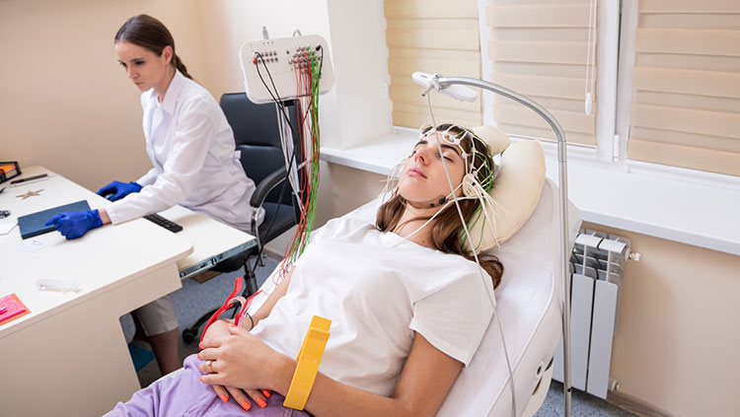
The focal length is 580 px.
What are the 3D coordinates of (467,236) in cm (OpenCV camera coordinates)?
(23, 6, 133)

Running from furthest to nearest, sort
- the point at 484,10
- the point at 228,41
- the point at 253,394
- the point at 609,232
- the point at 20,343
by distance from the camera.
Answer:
1. the point at 228,41
2. the point at 484,10
3. the point at 609,232
4. the point at 20,343
5. the point at 253,394

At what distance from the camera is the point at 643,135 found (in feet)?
6.08

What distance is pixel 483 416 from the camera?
1131mm

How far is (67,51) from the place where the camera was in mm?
2617

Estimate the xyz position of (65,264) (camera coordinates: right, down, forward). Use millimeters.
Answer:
(-836, 154, 1579)

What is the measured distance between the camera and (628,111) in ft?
6.16

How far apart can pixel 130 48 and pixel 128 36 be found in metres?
0.04

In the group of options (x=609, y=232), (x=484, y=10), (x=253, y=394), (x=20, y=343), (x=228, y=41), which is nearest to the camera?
(x=253, y=394)

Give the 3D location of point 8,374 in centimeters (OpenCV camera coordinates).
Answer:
(-84, 38, 133)

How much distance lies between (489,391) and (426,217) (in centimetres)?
45

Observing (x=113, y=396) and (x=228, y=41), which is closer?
(x=113, y=396)

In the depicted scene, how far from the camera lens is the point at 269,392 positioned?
3.75ft

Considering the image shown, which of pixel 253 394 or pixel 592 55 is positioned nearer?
pixel 253 394

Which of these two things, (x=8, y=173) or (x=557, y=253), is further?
(x=8, y=173)

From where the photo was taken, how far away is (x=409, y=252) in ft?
4.25

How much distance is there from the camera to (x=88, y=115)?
2.74 metres

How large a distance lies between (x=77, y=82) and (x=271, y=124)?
104cm

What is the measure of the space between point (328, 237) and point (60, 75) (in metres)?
1.86

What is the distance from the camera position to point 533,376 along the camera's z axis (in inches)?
49.1

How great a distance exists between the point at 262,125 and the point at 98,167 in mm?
1003

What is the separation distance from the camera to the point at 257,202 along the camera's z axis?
2061 mm

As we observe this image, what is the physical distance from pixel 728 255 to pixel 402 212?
0.88 meters
